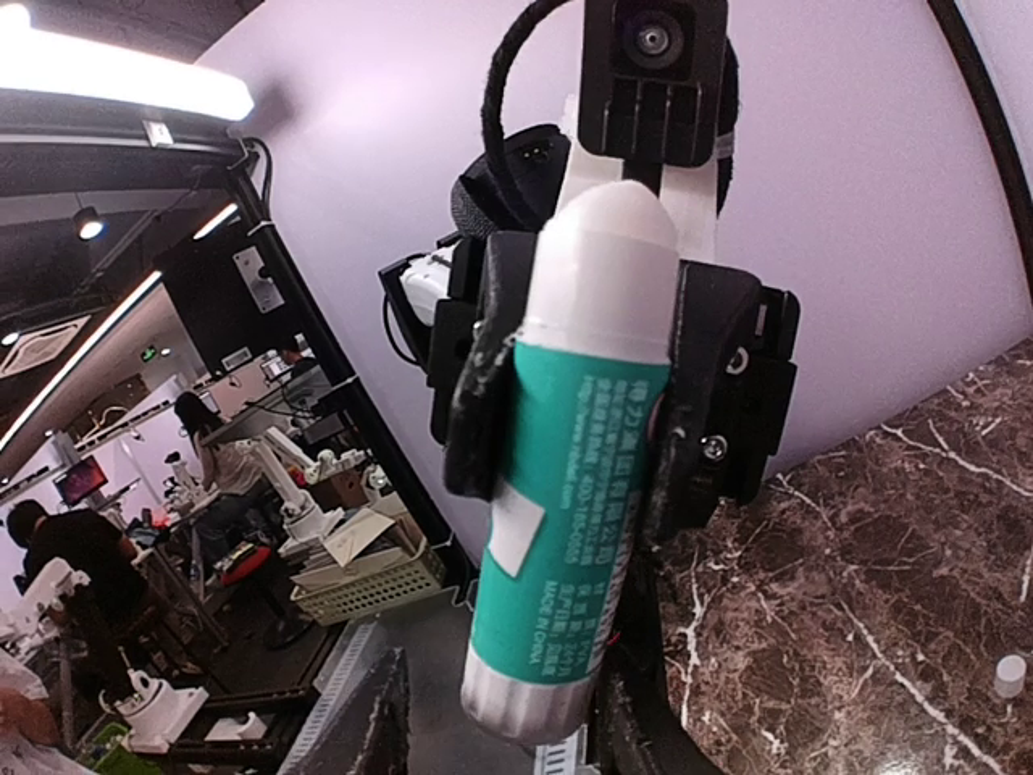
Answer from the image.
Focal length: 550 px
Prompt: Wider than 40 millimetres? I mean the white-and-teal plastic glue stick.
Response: Nope

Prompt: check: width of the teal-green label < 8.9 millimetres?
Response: Nope

